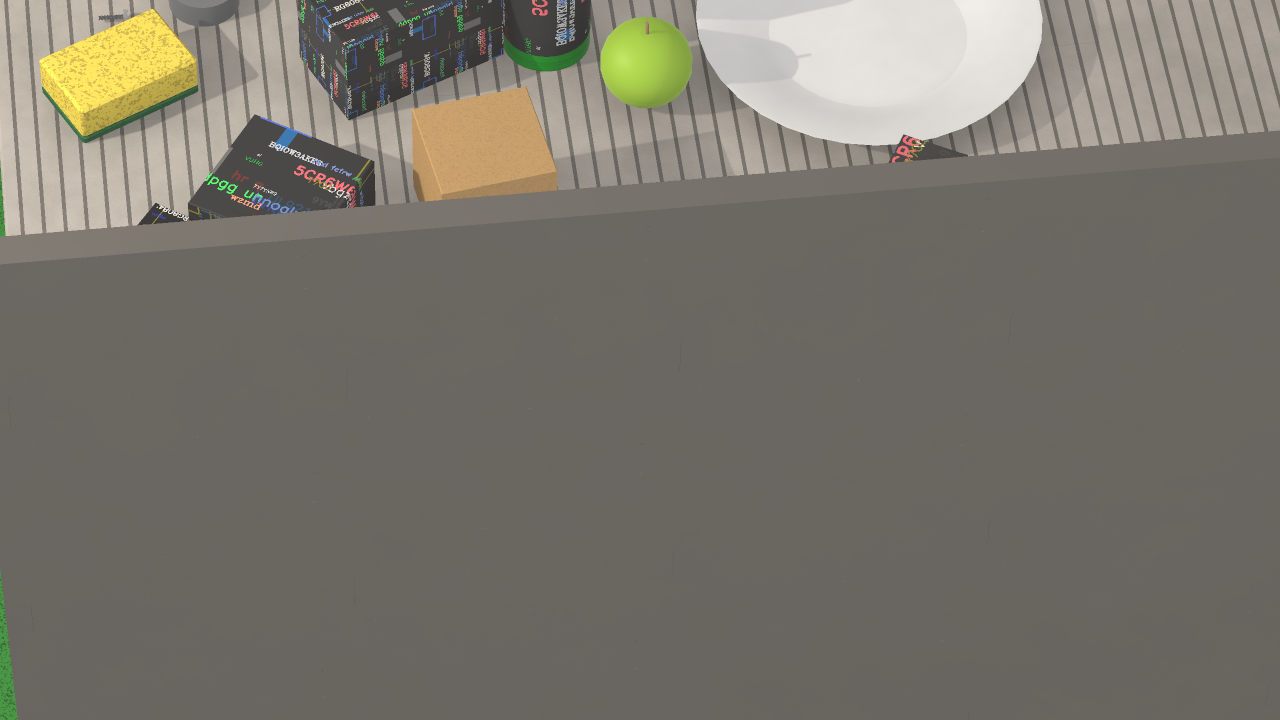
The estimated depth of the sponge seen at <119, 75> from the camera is 3.76 meters.
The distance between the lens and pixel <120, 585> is 3.22 meters.
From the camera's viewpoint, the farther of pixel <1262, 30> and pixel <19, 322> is pixel <1262, 30>.
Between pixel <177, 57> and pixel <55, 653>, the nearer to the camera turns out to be pixel <55, 653>.
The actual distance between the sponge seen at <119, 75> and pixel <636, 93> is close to 0.35 meters.
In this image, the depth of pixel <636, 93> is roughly 3.76 meters.
